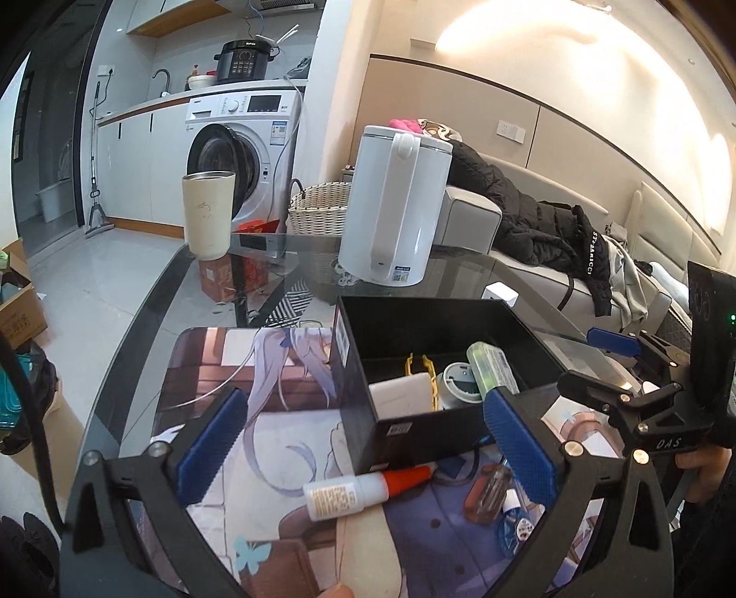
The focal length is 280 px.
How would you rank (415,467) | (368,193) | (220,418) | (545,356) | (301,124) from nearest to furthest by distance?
(220,418)
(415,467)
(545,356)
(368,193)
(301,124)

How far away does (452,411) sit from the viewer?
144mm

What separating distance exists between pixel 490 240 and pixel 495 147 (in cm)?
86.8

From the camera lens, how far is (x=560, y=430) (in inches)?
8.63

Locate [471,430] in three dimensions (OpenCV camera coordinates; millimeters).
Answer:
(70, 84, 168)

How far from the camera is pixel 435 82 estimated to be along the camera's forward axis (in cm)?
117.9

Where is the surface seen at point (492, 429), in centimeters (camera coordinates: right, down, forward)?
(5.1, 5.0, 9.9)

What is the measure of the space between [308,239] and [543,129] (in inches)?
63.51

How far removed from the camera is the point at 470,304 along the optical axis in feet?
0.851

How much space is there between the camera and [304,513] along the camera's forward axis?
0.139 metres

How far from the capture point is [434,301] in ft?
0.805

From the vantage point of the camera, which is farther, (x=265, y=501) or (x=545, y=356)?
(x=545, y=356)

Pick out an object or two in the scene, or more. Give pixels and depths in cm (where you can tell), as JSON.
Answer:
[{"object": "glass table", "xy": [465, 272]}, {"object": "yellow clip", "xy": [435, 390]}, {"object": "black jacket", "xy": [543, 229], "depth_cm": 102.1}, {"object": "blue correction tape", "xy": [514, 533]}, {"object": "black box", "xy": [414, 430], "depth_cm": 14.4}, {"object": "green-edged case", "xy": [490, 363], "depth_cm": 22.2}]

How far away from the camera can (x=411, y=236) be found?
1.251 ft

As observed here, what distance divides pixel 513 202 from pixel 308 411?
1202 millimetres

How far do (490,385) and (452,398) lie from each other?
3.6 cm

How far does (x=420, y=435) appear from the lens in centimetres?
15.0

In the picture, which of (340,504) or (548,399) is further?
(548,399)
